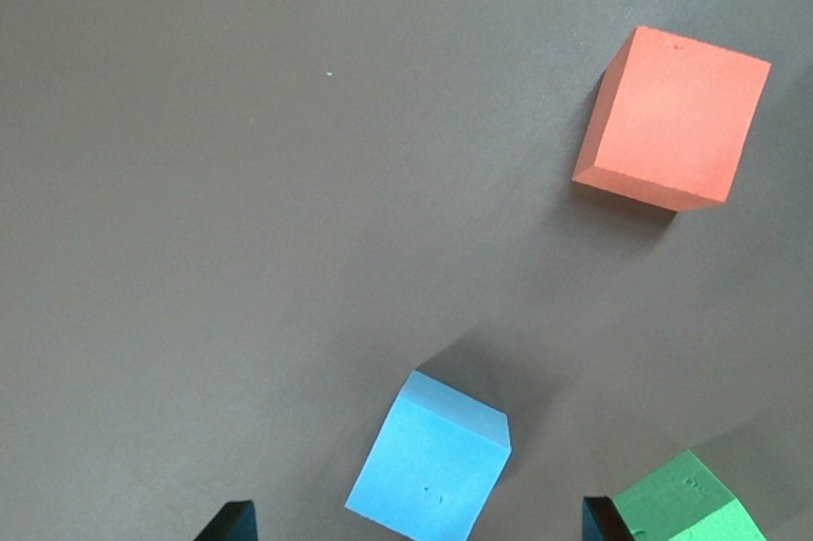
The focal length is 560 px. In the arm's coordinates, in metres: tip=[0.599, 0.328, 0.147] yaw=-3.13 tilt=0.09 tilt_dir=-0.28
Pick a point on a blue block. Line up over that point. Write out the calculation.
Blue block: pixel (439, 456)
Spot straight below the gripper: (448, 416)
Offset right in the image ~ -0.005 m
Offset up in the image ~ -0.018 m
Image right, in the arm's axes = (cos(yaw), sin(yaw)) = (cos(-3.13), sin(-3.13)) = (-1.000, -0.012)
Image up, in the arm's axes = (-sin(yaw), cos(yaw)) = (0.012, -1.000)
Move = offset right * image right + offset up * image up = -0.005 * (-1.000, -0.012) + (-0.018) * (0.012, -1.000) = (0.005, 0.018) m
Goal = tip + move = (0.599, 0.328) + (0.005, 0.018) = (0.604, 0.346) m
Length of the move = sqrt(0.005**2 + 0.018**2) = 0.019 m
Already lined up (within 0.02 m)? 0.019 < 0.02, so yes
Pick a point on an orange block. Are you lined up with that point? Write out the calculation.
Orange block: pixel (676, 102)
Spot straight below the gripper: (448, 416)
Offset right in the image ~ 0.100 m
Offset up in the image ~ 0.139 m
Image right, in the arm's axes = (cos(yaw), sin(yaw)) = (cos(-3.13), sin(-3.13)) = (-1.000, -0.012)
Image up, in the arm's axes = (-sin(yaw), cos(yaw)) = (0.012, -1.000)
Move = offset right * image right + offset up * image up = 0.100 * (-1.000, -0.012) + 0.139 * (0.012, -1.000) = (-0.098, -0.140) m
Goal = tip + move = (0.599, 0.328) + (-0.098, -0.140) = (0.501, 0.188) m
Length of the move = sqrt((-0.098)**2 + (-0.140)**2) = 0.171 m
Lined up (within 0.02 m)? 0.171 >= 0.02, so no
